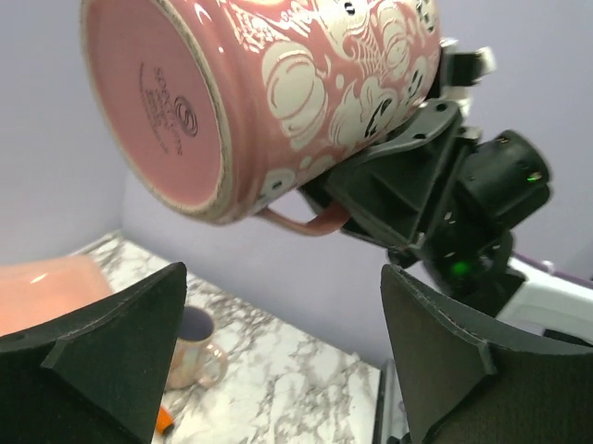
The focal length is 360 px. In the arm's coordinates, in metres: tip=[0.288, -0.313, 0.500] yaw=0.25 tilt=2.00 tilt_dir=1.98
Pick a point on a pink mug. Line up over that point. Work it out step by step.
Pink mug: pixel (232, 101)
Where the gripper would land: (283, 272)
Error right in the image ~ -0.033 m
Error up in the image ~ -0.032 m, after correcting for the viewing angle (in raw pixels, the point is above the landing spot)
Image right, in the arm's axes = (cos(yaw), sin(yaw)) = (cos(0.25), sin(0.25)) = (0.969, 0.247)
Image up, in the arm's axes = (-sin(yaw), cos(yaw)) = (-0.247, 0.969)
Move = error right * image right + error up * image up = -0.033 * (0.969, 0.247) + (-0.032) * (-0.247, 0.969) = (-0.024, -0.039) m
New position = tip + move = (0.288, -0.313) + (-0.024, -0.039) = (0.264, -0.352) m
Distance to move = sqrt((-0.024)**2 + (-0.039)**2) = 0.046 m
Lined up before the move (within 0.02 m)? 0.046 >= 0.02, so no
